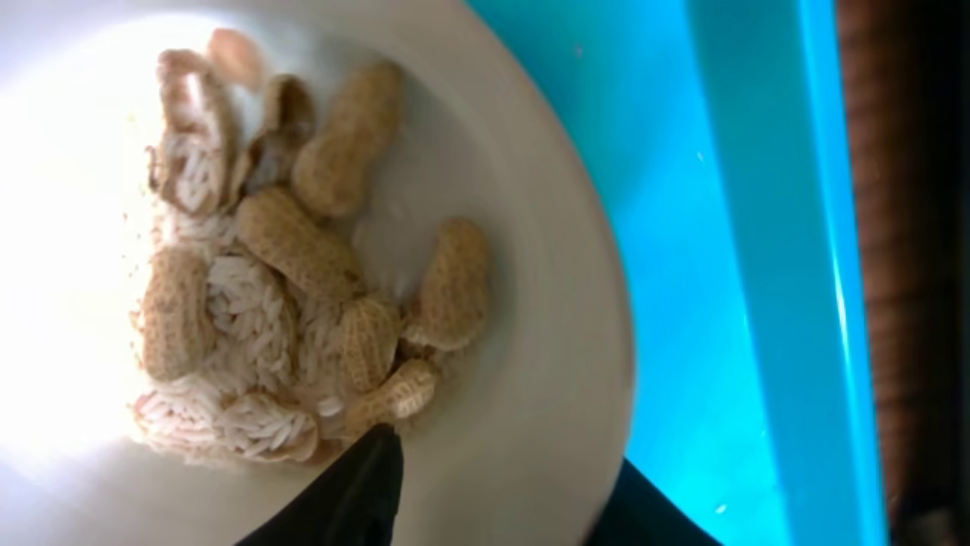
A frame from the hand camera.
The move that takes the tool tip to the scrap-filled bowl @ 143,463, in its own frame, is 8.0 centimeters left, 1.8 centimeters down and 1.3 centimeters forward.
